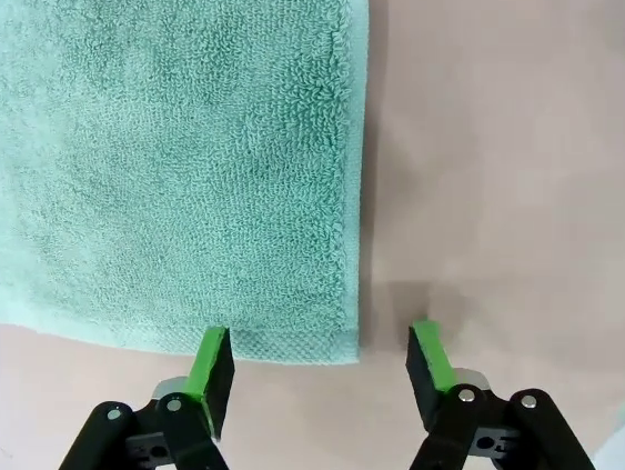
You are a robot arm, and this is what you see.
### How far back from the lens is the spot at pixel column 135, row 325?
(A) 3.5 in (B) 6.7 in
(B)

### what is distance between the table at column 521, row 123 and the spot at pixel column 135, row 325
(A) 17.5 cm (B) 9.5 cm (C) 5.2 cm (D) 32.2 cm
(A)

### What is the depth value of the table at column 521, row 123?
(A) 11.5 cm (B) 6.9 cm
(A)

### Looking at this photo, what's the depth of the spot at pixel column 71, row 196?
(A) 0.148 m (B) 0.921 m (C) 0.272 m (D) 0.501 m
(A)

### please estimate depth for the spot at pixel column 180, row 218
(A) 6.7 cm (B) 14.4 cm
(B)

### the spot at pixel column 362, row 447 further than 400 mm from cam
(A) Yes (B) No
(B)

